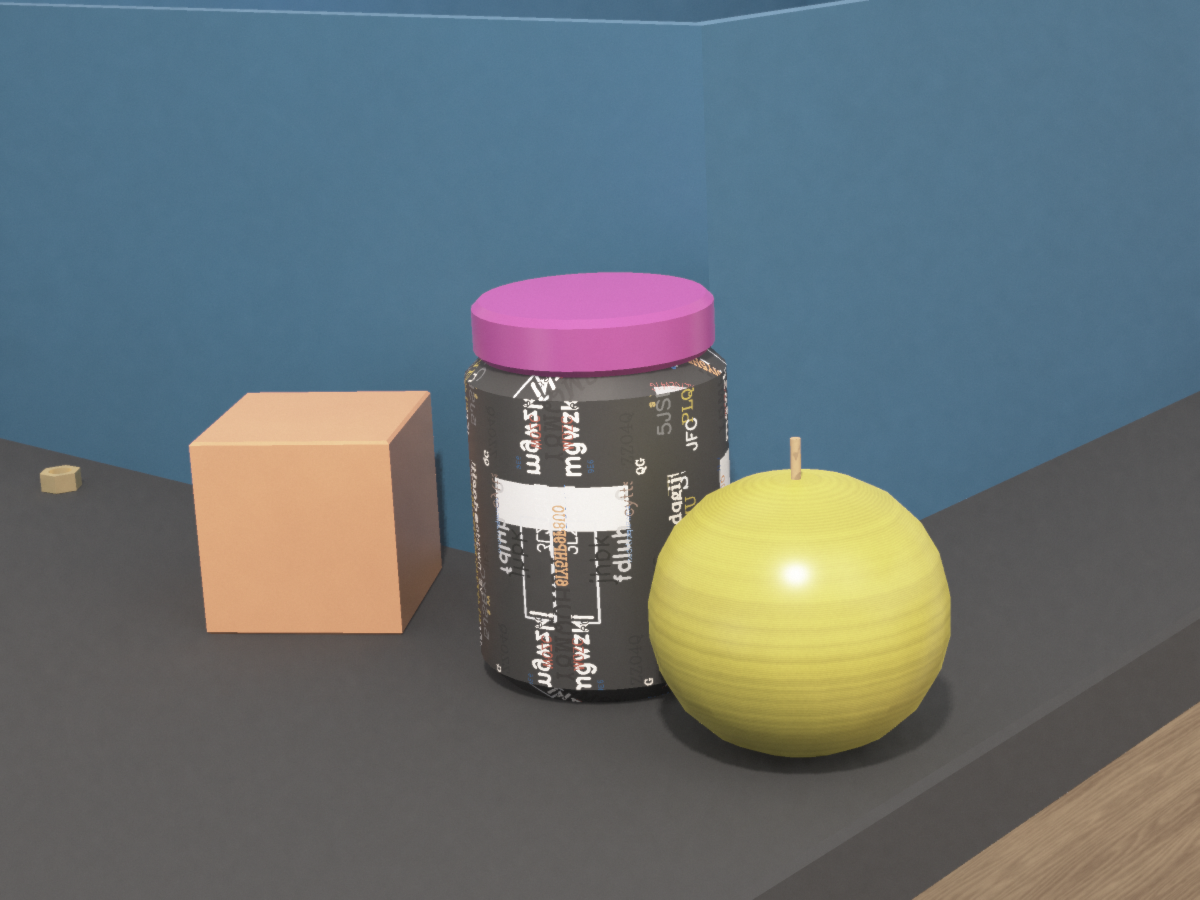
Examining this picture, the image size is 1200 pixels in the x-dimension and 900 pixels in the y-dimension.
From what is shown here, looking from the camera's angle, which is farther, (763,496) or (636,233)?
(636,233)

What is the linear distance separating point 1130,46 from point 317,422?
0.33 m

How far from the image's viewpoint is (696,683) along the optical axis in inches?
20.87

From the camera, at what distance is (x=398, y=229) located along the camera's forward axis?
0.70 m

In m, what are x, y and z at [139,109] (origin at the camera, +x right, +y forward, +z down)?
(-0.161, 0.777, -0.119)

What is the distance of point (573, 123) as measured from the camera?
64.6 cm

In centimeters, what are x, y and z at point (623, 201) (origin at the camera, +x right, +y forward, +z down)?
(0.7, 64.0, -7.1)

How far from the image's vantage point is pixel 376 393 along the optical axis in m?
0.69

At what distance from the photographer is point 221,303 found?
2.533 feet

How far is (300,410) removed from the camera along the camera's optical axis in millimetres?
668

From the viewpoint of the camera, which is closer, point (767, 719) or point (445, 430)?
point (767, 719)

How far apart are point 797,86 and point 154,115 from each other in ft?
0.81

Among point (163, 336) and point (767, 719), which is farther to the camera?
point (163, 336)

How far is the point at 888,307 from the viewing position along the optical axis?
0.70 m

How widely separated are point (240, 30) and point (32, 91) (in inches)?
4.83

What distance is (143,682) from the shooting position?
2.030ft

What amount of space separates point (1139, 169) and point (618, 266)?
0.26 m
